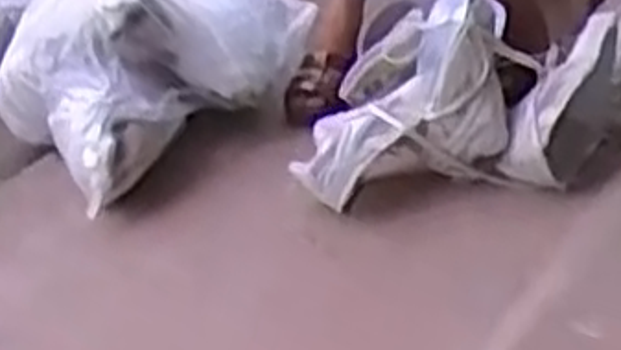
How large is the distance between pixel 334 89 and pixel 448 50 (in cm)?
35.1

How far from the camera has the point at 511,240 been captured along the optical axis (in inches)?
62.68

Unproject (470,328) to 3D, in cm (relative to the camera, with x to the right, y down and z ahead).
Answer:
(18.8, 18.1, 145.8)

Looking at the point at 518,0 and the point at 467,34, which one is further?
the point at 518,0

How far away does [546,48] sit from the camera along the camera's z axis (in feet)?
6.089

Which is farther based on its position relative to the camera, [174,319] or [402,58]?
[402,58]

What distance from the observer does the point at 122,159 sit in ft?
5.298

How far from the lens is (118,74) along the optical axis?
1.636m

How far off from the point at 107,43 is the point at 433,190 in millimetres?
482

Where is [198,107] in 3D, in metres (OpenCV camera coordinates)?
(-0.171, -0.102, 1.875)

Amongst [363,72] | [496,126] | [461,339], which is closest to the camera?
[461,339]

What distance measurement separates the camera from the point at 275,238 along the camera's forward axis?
5.260ft

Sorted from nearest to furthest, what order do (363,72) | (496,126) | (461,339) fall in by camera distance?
(461,339)
(496,126)
(363,72)

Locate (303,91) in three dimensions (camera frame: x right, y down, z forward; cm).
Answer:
(-1.2, -12.6, 187.7)

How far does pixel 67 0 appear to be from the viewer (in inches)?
68.38

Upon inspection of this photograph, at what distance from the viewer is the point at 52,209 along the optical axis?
1.683 meters

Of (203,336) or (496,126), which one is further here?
(496,126)

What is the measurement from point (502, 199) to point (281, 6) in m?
0.439

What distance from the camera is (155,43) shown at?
5.754ft

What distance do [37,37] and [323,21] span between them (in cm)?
44.5

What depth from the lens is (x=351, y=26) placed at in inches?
76.69

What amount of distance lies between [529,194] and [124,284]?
0.554 m

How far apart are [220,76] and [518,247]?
1.630 feet
